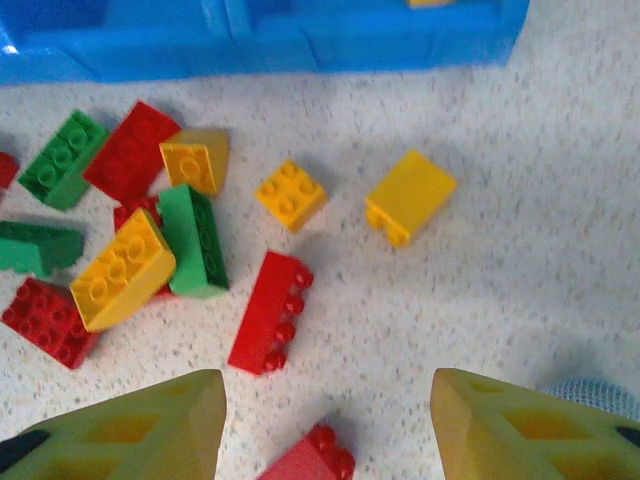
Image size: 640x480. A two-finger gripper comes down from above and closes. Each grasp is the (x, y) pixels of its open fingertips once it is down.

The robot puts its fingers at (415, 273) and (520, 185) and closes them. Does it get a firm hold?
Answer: No

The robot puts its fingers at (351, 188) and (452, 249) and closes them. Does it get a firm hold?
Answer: Yes

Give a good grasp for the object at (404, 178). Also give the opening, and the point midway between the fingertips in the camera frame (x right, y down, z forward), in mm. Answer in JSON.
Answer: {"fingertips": [[371, 180], [445, 238]], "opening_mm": 55, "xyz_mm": [50, -20, 227]}

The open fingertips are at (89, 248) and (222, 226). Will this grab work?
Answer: No

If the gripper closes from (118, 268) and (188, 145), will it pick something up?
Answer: No

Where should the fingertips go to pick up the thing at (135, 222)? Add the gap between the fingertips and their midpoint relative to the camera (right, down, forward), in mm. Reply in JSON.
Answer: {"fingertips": [[90, 213], [219, 198]], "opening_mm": 87, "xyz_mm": [-103, -23, 240]}

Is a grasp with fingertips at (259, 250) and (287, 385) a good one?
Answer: Yes

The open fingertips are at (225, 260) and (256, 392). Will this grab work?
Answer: No

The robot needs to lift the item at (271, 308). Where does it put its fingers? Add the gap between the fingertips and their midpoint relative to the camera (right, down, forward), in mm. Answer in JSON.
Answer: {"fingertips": [[243, 302], [318, 328]], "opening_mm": 47, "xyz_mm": [-24, 41, 225]}

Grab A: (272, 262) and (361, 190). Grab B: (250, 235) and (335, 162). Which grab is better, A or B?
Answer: B

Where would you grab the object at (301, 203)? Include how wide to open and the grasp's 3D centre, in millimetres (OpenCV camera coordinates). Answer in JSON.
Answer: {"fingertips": [[263, 230], [324, 169]], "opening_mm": 53, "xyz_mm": [-17, -27, 242]}

